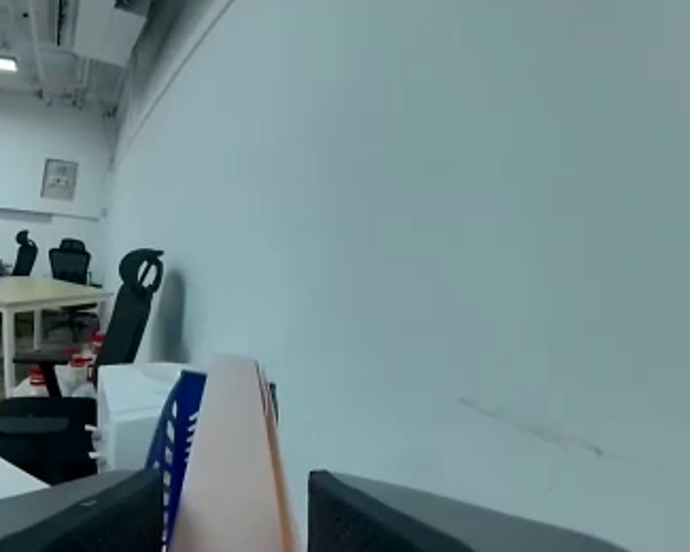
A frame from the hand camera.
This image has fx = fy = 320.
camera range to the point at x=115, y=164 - 318.3 centimeters.
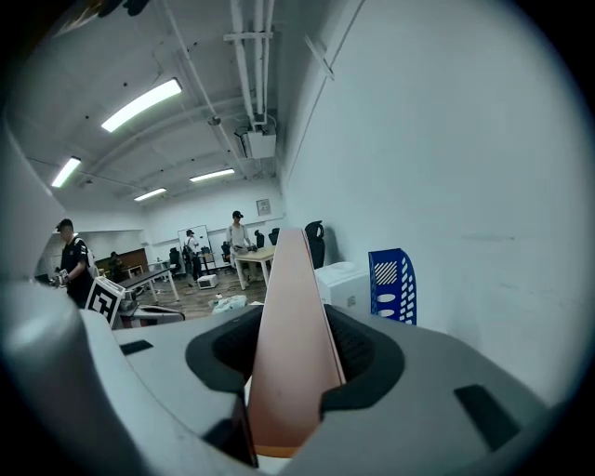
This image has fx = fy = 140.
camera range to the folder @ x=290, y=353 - 5.9 centimeters.
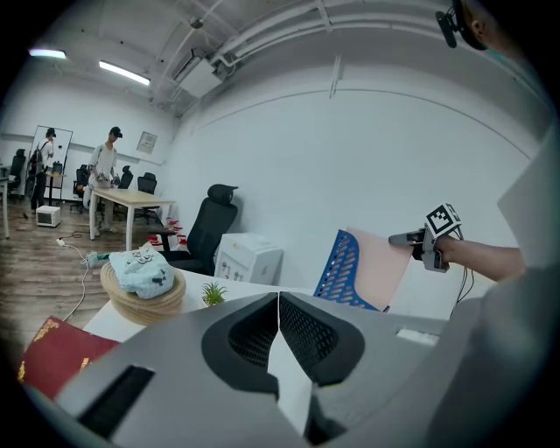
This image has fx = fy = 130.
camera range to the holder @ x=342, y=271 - 42.9 centimeters.
